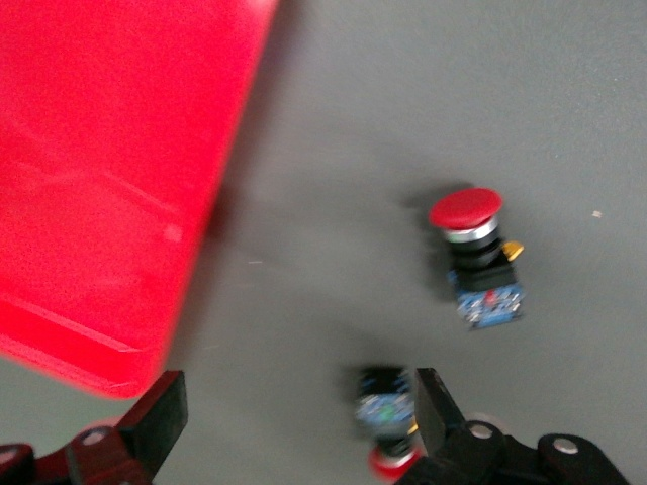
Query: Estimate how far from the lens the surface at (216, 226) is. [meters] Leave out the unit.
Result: 0.261
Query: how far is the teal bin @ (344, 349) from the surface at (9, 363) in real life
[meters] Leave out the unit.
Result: not in frame
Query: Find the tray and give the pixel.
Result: (100, 183)
